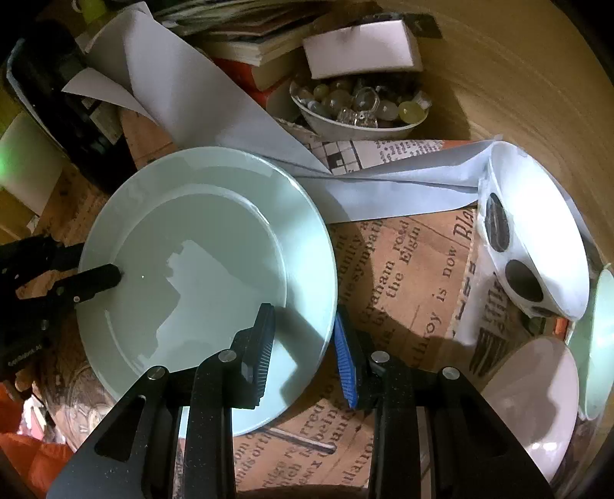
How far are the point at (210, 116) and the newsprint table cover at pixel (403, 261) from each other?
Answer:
About 0.145 meters, straight-line.
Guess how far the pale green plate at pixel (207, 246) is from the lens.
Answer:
I'd say 0.124 meters.
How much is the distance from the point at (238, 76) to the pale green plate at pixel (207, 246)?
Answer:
roughly 0.104 meters
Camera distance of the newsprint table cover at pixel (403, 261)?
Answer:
It's roughly 0.130 meters from the lens.
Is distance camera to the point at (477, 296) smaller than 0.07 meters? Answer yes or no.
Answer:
No
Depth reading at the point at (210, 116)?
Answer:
Its depth is about 0.120 meters.
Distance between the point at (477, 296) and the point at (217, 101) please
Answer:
About 0.200 meters.
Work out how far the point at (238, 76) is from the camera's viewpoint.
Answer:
0.109 meters, roughly.
